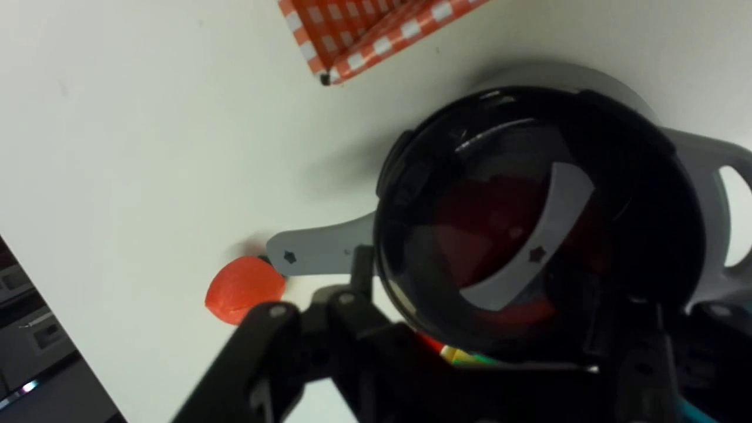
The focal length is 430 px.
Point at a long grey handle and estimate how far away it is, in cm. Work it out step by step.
Position in the image: (306, 251)
Opposite edges: (319, 227), (328, 273)
Size in the image = sqrt((328 - 319)**2 + (273 - 227)**2) = 47 px
True size ~ 2.4 cm
Depth = focal length * true size / size in the image = 430 * 2.4 / 47 = 22.0 cm
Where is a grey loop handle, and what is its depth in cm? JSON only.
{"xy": [706, 153], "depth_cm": 12.5}
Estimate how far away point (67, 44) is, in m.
0.335
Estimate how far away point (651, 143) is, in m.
0.127
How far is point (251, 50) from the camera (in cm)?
27.0
